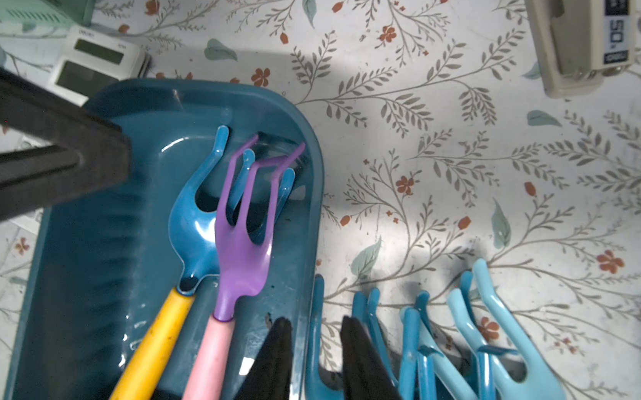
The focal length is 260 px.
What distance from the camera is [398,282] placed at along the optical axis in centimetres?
19.4

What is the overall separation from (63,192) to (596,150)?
29.9cm

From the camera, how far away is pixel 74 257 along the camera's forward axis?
167 mm

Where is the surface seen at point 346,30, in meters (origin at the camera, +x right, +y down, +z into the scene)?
(0.022, -0.132, 0.208)

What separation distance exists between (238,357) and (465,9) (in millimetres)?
307

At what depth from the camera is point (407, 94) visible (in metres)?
0.200

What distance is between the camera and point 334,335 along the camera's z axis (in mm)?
197

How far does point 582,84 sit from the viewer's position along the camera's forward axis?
175mm

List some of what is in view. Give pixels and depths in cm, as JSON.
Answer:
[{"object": "pink handle", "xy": [241, 253], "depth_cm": 16.8}, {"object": "yellow handle", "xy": [151, 350], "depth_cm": 17.9}]

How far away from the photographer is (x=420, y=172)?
0.197 meters

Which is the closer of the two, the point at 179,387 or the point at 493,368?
the point at 493,368

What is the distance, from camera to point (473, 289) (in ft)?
0.621

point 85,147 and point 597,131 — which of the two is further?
point 597,131

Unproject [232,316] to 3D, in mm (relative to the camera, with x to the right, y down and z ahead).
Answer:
(-59, 72, 178)

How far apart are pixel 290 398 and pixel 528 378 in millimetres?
154

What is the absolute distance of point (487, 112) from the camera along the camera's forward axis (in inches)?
7.61

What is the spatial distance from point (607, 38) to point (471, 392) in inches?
8.48

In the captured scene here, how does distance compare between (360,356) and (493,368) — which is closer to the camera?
(360,356)
